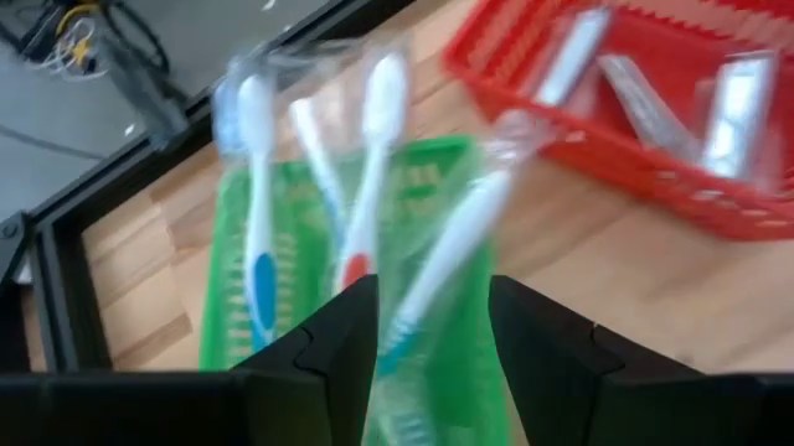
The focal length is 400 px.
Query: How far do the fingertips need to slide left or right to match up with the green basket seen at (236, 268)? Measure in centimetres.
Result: left: 7.7
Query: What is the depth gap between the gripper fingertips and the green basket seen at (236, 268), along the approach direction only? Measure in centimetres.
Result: 5.0
